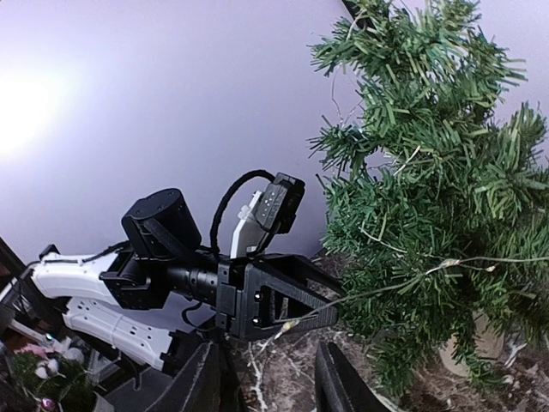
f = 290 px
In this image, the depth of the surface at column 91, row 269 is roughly 0.329 meters.
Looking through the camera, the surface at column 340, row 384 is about 0.065 meters away.
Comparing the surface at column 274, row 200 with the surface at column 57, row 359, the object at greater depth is the surface at column 57, row 359.
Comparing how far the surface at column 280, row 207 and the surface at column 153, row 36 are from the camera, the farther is the surface at column 153, row 36.
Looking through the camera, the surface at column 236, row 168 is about 0.627 meters away.
